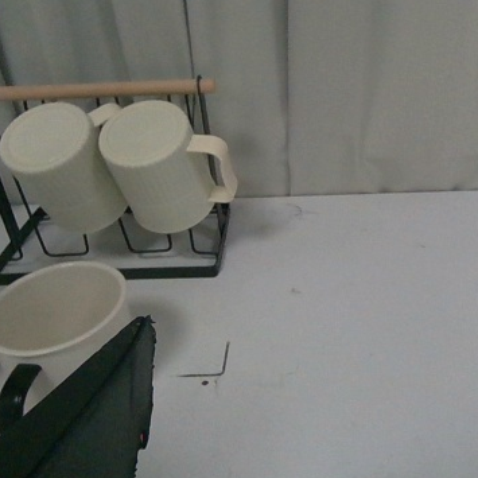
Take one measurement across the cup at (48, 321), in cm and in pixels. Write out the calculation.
True span ≈ 9.2 cm
Endpoints: (0, 362), (114, 268)
Apparent span = √((114 − 0)² + (362 − 268)²) = 148 px
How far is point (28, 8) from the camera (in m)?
0.502
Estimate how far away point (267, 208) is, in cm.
63.6
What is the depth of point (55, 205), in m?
0.457
